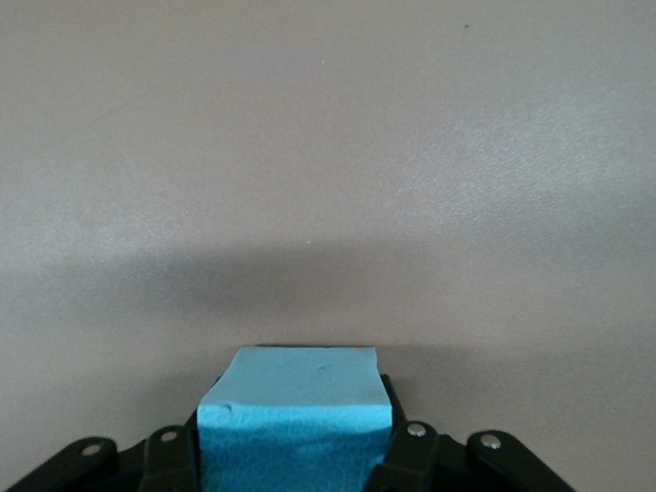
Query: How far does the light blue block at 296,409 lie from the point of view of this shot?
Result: The light blue block at 296,409 sits about 4.6 in away.
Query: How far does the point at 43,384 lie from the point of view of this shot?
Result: The point at 43,384 sits about 7.4 in away.
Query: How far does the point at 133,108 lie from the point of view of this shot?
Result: The point at 133,108 sits about 6.9 in away.
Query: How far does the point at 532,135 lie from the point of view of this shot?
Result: The point at 532,135 sits about 6.3 in away.
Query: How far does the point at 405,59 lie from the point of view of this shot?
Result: The point at 405,59 sits about 6.4 in away.
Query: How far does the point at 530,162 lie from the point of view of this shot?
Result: The point at 530,162 sits about 6.4 in away.
